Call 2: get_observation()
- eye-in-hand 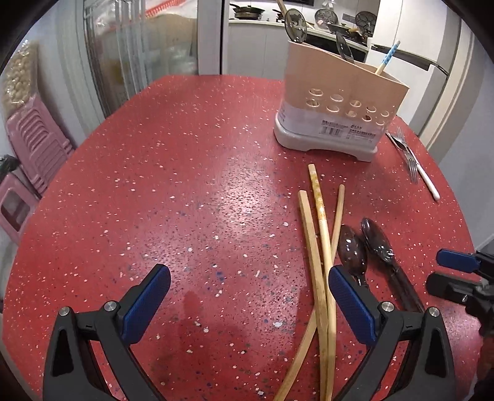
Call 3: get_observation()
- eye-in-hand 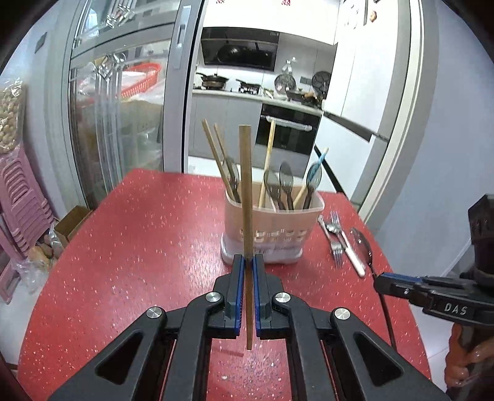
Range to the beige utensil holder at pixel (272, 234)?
28.7cm.
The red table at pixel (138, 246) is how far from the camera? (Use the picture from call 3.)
31.2cm.
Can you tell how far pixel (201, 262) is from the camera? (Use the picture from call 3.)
31.9cm.
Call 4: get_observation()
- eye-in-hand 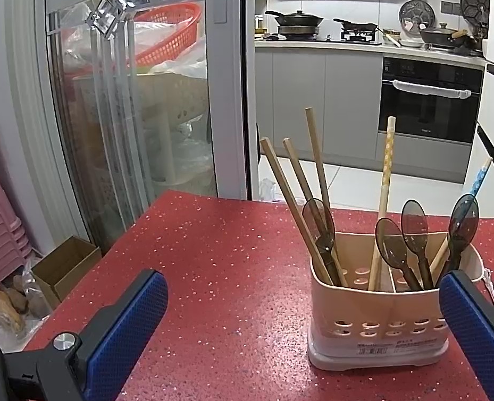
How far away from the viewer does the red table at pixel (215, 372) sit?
31.3cm.
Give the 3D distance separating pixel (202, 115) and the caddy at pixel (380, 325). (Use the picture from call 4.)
56.3cm.
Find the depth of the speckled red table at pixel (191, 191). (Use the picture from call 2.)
18.1cm.
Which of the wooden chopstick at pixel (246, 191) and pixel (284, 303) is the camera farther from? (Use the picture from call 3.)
The wooden chopstick at pixel (246, 191).
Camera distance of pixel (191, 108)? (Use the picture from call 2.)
28.7cm.
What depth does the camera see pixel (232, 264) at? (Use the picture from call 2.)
14.3cm.
